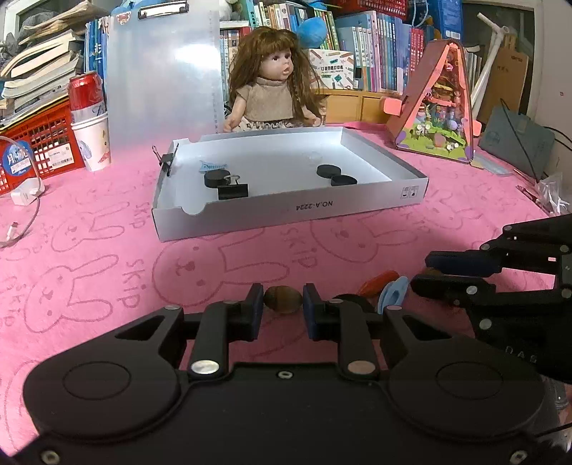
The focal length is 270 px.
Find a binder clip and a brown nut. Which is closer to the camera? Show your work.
Binder clip: pixel (232, 190), depth ≈ 28.6 cm
Brown nut: pixel (282, 299), depth ≈ 16.5 cm
Compare the depths: 16.5 < 28.6
Answer: brown nut
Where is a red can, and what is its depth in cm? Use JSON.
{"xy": [86, 93], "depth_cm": 31.6}
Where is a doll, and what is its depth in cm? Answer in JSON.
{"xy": [275, 86], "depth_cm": 44.9}
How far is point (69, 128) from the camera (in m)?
0.375
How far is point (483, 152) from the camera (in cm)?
56.0
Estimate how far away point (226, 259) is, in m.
0.215
